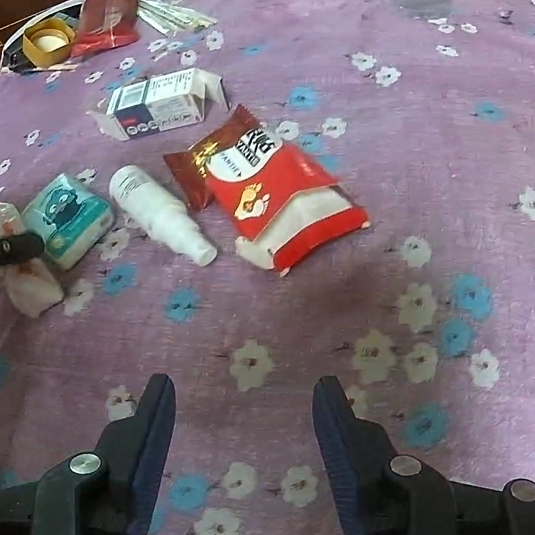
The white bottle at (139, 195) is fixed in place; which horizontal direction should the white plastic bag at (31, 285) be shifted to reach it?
right

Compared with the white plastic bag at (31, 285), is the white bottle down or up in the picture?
up

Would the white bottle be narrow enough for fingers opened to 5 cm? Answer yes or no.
yes

